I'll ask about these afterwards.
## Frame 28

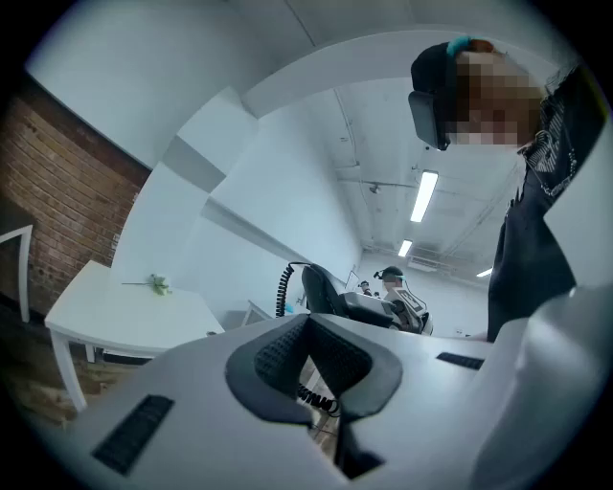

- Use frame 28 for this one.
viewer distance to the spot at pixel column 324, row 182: 1.79 m.
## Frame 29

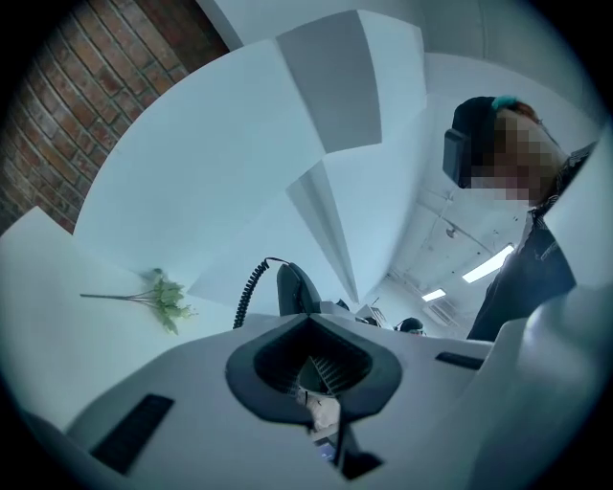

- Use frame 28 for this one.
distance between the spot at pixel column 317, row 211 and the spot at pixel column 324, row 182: 0.39 m.
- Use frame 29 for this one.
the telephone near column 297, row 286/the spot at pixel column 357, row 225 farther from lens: The spot at pixel column 357, row 225.
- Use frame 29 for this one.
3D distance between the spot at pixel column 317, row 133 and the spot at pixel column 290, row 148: 0.09 m.
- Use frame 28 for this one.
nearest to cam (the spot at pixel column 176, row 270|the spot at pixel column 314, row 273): The spot at pixel column 314, row 273.
